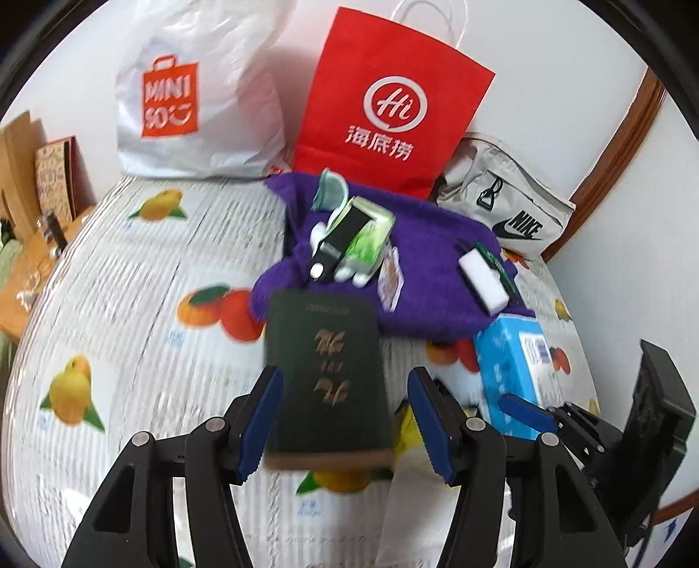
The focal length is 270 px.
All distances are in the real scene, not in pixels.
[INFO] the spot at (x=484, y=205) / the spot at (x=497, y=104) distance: 23cm
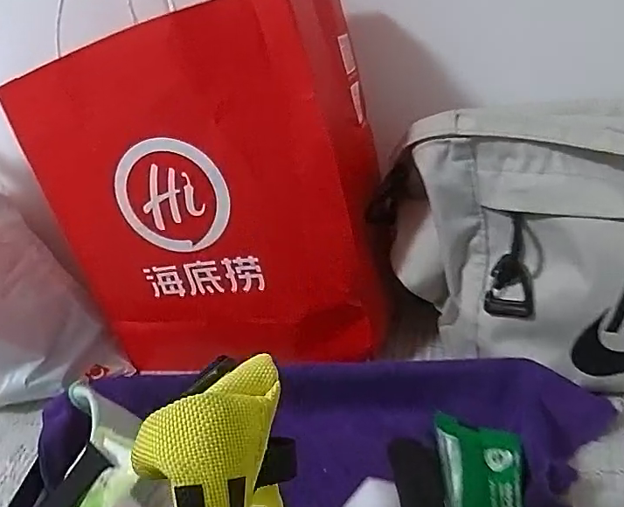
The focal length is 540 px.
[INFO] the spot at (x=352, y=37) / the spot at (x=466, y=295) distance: 21cm
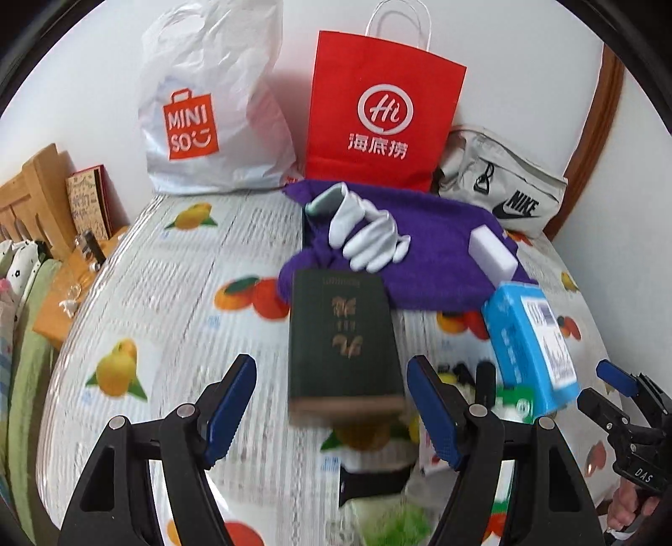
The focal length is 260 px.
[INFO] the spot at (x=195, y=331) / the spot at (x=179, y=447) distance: 19cm
